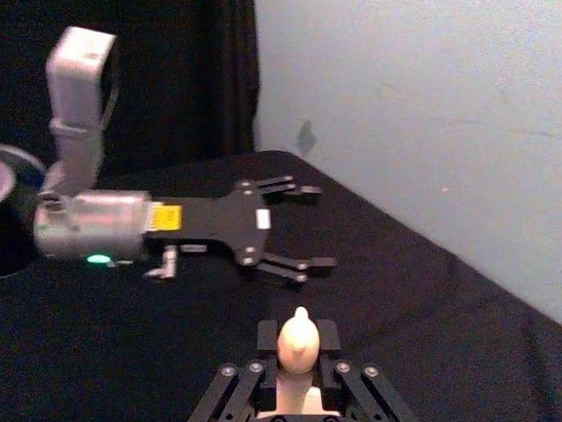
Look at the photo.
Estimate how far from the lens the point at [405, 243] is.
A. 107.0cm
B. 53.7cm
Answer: B
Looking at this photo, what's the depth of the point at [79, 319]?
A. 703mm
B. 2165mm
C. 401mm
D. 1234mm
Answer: C
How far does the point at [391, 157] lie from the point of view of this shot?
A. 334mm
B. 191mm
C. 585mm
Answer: C
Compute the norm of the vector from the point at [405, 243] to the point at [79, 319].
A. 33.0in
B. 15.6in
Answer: B
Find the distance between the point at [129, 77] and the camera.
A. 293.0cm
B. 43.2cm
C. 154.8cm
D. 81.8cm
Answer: D
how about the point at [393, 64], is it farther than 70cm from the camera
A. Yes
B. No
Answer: B
